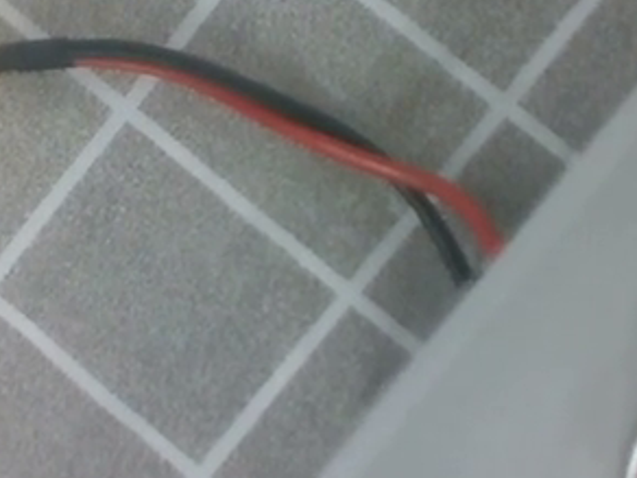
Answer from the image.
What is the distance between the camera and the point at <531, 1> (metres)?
Approximately 0.211 m.
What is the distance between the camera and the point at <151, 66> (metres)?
Approximately 0.214 m.
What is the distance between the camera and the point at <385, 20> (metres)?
Approximately 0.214 m.
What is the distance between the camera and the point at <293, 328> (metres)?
Approximately 0.217 m.
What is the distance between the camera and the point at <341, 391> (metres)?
Approximately 0.217 m.
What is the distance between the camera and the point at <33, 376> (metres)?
Approximately 0.223 m.
